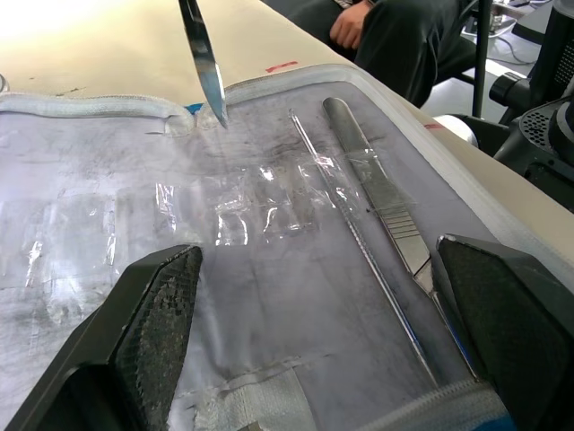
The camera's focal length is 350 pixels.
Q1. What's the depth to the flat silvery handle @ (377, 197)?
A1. about 0.117 metres

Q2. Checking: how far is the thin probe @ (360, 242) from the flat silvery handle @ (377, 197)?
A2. about 0.019 metres

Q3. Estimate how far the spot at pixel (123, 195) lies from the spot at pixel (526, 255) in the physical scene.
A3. about 0.122 metres

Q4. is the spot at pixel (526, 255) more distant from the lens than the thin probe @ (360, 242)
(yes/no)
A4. no

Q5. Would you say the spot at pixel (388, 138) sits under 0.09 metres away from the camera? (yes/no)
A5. no

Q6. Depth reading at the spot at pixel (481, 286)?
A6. about 0.078 metres

